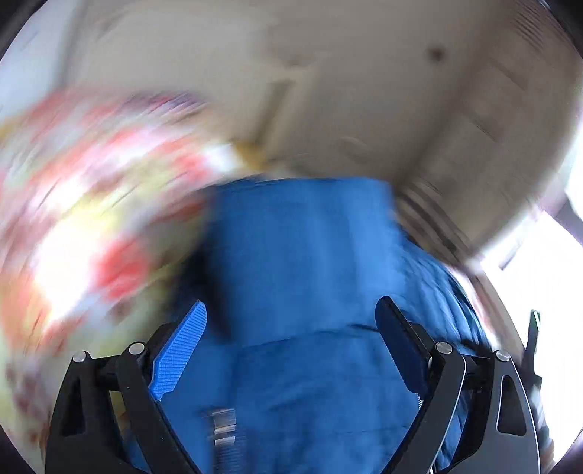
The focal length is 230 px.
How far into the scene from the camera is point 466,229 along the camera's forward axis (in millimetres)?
634

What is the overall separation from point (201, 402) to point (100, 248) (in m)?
0.156

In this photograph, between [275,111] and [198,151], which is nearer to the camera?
[198,151]

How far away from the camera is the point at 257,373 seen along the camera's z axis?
5.42 inches

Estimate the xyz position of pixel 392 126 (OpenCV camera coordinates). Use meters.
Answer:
(0.484, -0.533, 0.939)

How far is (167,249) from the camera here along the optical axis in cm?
20.4

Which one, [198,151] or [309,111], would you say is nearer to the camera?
[198,151]

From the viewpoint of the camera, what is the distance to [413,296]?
0.286 metres

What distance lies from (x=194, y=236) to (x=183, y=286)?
2.71 inches

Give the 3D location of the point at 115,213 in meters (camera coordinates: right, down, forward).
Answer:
(-0.176, -0.025, 0.180)

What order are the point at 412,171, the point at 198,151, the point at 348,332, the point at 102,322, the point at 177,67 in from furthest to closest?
the point at 412,171 > the point at 177,67 > the point at 198,151 > the point at 348,332 > the point at 102,322

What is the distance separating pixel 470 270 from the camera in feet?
1.731

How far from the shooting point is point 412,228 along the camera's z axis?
87.3 centimetres

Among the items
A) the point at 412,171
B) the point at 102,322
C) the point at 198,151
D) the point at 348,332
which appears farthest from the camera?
the point at 412,171

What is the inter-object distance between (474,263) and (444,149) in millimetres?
514

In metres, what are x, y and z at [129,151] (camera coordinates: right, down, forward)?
(-0.207, -0.111, 0.226)

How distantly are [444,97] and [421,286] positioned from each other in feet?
3.572

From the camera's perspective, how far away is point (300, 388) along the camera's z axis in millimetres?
136

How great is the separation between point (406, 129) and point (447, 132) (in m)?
0.221

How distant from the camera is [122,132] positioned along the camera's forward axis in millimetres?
231

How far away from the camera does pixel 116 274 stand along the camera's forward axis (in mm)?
155

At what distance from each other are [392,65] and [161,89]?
3.652 feet

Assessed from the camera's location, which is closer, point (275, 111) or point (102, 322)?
point (102, 322)
